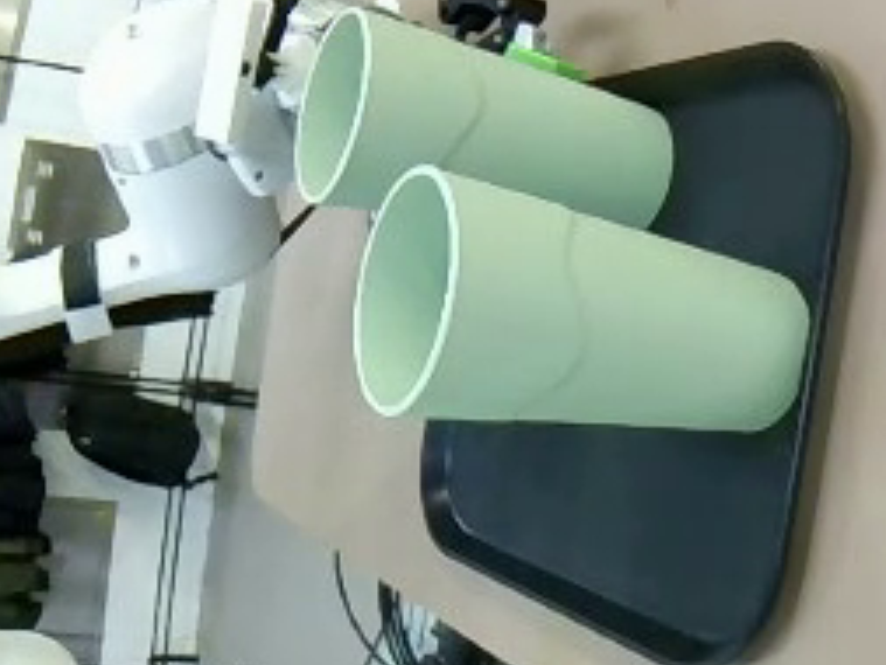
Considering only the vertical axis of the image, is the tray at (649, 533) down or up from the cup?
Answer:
down
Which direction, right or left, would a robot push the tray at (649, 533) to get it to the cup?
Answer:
left
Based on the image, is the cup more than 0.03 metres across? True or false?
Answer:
true
